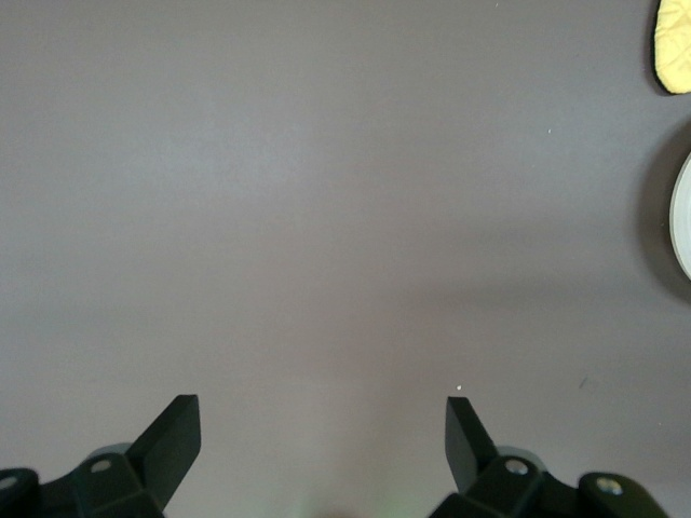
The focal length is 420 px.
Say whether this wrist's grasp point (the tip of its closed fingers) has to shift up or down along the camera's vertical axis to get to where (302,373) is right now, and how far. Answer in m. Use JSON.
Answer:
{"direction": "down", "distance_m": 0.108}

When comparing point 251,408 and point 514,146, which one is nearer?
point 514,146

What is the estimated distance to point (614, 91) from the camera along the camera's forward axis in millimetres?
559

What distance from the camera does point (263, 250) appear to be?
0.613 m

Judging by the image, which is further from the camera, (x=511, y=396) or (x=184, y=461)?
(x=511, y=396)

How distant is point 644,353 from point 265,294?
0.576 meters

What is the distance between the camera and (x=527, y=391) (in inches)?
25.20

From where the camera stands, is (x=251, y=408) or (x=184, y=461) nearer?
(x=184, y=461)

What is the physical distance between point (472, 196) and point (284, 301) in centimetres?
31.2

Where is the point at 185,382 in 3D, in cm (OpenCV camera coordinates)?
(-25.8, 18.8, 65.7)

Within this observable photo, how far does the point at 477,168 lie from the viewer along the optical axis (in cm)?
58.3

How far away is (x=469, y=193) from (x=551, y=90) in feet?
0.570

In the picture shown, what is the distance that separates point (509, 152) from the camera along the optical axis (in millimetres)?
578

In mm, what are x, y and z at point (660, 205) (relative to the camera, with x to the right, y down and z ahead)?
(439, -82, 584)

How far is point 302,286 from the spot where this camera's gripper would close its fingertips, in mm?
461

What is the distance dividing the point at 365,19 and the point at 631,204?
44.8 centimetres

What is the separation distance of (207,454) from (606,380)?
639mm

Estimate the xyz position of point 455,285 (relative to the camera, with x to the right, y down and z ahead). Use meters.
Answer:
(0.156, 0.032, 0.614)

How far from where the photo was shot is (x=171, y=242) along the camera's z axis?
616 mm

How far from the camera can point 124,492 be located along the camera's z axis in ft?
0.314

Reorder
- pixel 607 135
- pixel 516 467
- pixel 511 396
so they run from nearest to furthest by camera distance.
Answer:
pixel 516 467 < pixel 607 135 < pixel 511 396

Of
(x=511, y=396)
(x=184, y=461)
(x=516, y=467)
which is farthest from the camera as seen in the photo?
(x=511, y=396)

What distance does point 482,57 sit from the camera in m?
0.557

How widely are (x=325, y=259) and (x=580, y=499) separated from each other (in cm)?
52.7

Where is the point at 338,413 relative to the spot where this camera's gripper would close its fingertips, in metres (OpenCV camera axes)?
(-0.006, 0.174, 0.493)

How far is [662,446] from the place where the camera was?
25.53 inches

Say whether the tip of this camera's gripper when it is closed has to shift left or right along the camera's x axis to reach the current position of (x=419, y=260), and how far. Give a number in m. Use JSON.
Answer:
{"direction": "right", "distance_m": 0.113}
